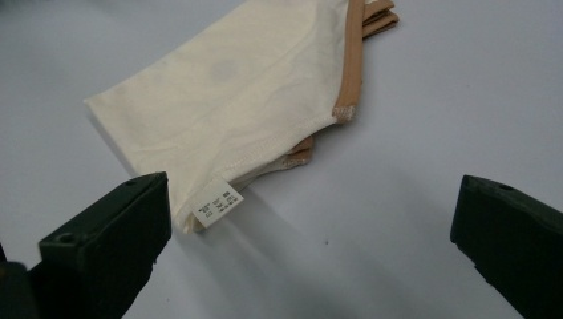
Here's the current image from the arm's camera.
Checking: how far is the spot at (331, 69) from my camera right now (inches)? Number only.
7.0
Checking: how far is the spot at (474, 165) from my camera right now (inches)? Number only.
5.9
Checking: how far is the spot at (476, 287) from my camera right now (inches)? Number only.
4.7
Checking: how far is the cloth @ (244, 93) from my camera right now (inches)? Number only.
7.3
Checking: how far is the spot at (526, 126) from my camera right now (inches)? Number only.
6.2
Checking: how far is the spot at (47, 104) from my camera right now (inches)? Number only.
8.8
